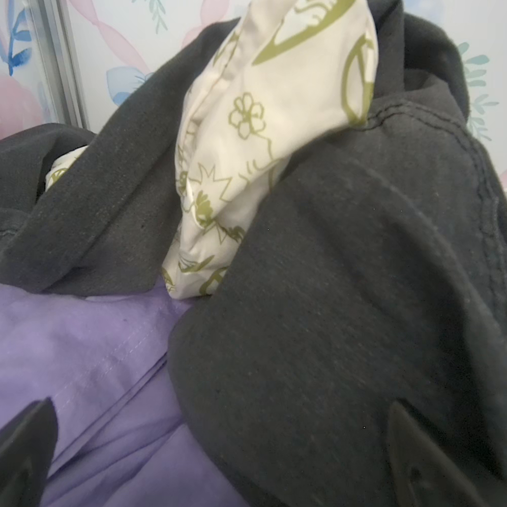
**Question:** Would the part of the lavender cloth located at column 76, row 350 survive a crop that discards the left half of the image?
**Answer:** no

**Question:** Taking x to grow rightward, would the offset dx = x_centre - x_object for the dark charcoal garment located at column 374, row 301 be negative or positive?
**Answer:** negative

